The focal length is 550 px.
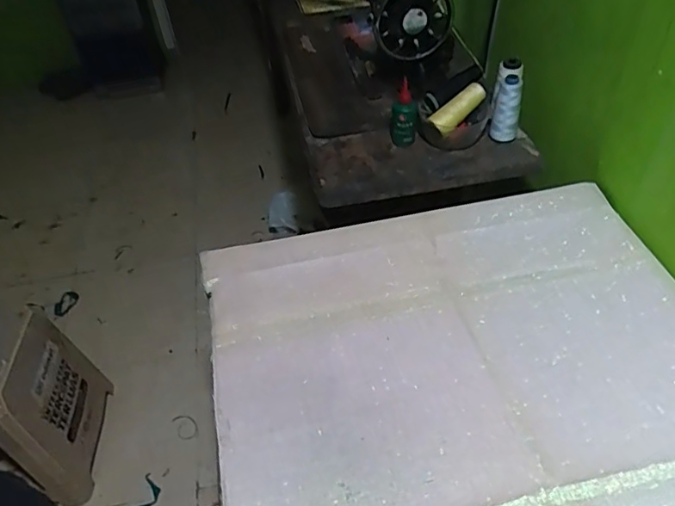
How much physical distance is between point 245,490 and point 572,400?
1.216 feet

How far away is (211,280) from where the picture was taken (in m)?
0.763

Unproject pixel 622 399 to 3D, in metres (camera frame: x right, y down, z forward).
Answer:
(0.317, 0.164, 0.608)

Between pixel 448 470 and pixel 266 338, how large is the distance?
27.2cm

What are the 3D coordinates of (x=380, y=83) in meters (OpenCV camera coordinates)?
(0.085, -0.337, 1.087)

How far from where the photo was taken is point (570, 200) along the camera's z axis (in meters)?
0.834

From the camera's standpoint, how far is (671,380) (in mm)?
620

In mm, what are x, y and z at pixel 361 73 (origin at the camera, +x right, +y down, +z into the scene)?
(51, -383, 1165)

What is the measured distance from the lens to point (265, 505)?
0.550 m

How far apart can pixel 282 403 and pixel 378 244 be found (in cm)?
27.8

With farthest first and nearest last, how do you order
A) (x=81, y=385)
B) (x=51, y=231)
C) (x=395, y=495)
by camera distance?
1. (x=51, y=231)
2. (x=81, y=385)
3. (x=395, y=495)

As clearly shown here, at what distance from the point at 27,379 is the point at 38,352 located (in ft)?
0.280

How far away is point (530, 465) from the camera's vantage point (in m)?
0.565

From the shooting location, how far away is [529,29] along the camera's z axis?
1.001 metres

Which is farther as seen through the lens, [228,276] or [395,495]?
[228,276]

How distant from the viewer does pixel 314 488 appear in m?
0.560

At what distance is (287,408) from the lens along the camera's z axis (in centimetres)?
62.6

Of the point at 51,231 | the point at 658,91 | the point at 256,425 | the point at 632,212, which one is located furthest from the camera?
the point at 51,231

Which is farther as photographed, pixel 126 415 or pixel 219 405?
pixel 126 415

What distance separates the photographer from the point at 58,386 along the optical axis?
1.260 metres

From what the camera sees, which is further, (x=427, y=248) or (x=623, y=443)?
(x=427, y=248)

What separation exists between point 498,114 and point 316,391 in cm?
58.9

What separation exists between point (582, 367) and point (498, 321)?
11.0 cm
